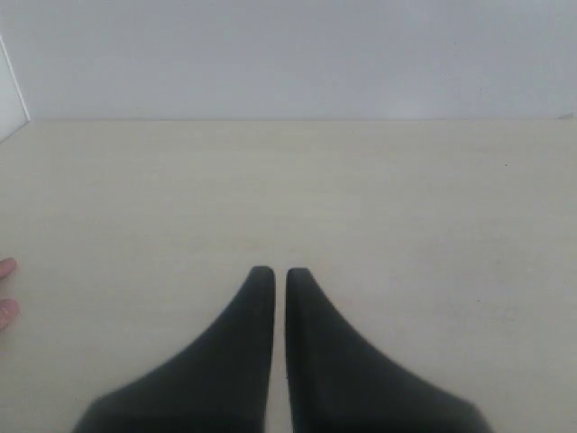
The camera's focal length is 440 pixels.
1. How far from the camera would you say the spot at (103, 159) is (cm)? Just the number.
57.0
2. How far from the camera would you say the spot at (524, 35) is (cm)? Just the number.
55.9
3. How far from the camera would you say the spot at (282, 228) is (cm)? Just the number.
43.9
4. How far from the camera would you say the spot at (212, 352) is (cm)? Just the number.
7.4
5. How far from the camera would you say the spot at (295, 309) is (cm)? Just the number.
9.3
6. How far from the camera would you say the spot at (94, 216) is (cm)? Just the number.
46.6
